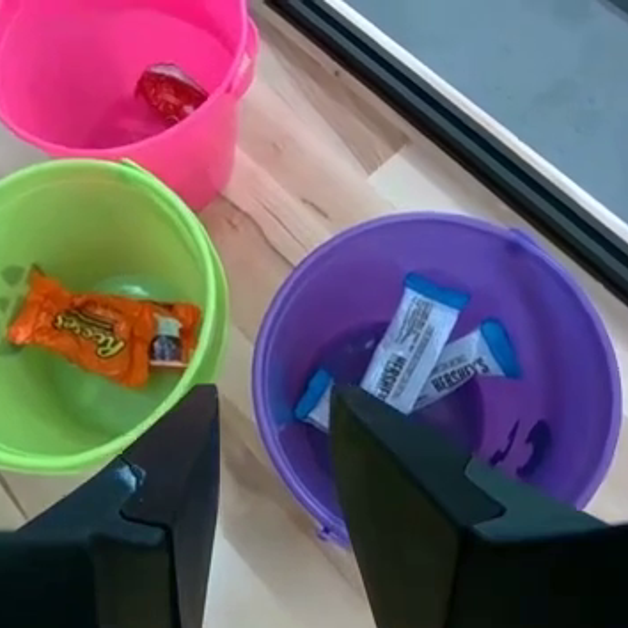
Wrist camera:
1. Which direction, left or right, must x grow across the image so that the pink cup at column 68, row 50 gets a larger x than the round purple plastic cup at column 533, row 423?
left
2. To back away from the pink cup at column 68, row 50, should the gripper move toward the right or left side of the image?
right
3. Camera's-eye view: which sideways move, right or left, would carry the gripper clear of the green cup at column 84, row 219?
right
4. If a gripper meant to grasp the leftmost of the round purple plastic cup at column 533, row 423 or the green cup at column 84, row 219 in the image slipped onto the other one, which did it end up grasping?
the round purple plastic cup
